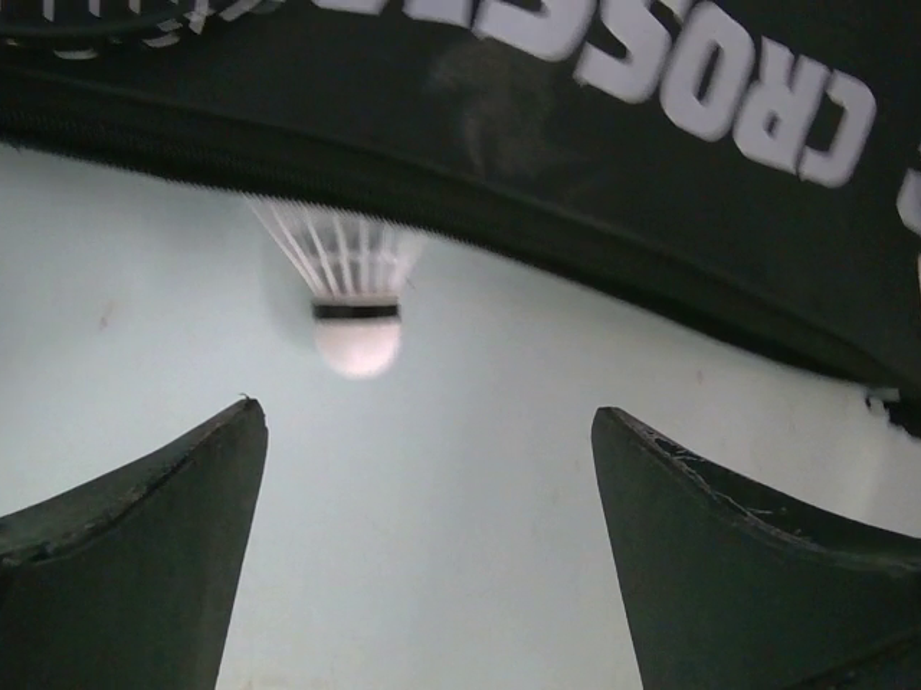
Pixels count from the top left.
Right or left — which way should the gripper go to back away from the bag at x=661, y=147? left
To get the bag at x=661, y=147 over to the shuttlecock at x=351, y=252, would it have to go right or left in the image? left
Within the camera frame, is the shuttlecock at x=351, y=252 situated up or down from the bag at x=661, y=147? down
